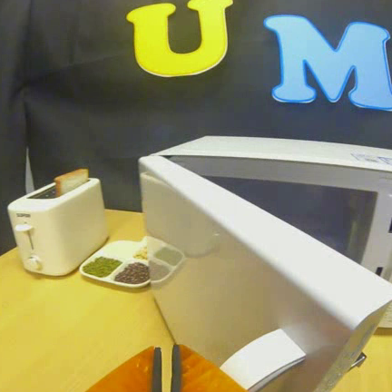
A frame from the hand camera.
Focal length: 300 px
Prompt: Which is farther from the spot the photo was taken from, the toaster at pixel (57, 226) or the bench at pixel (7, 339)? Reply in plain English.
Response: Of the toaster at pixel (57, 226) and the bench at pixel (7, 339), the more remote from the camera is the toaster.

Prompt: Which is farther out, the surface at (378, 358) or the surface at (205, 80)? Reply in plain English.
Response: Measured from the camera, the farther of the surface at (378, 358) and the surface at (205, 80) is the surface at (205, 80).

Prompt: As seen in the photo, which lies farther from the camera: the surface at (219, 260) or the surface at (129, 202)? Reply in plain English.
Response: Out of the surface at (219, 260) and the surface at (129, 202), the one further from the camera is the surface at (129, 202).

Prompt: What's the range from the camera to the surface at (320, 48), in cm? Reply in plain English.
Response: Looking through the camera, the surface at (320, 48) is about 63.5 cm away.

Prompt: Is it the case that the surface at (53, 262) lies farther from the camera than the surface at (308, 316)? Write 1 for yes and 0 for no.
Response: 1

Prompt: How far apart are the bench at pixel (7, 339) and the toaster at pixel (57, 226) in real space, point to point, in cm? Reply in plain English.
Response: The Euclidean distance from the bench at pixel (7, 339) to the toaster at pixel (57, 226) measures 23.8 cm.

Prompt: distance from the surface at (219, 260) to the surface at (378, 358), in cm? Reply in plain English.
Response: Going straight from the surface at (219, 260) to the surface at (378, 358) covers 30.6 cm.

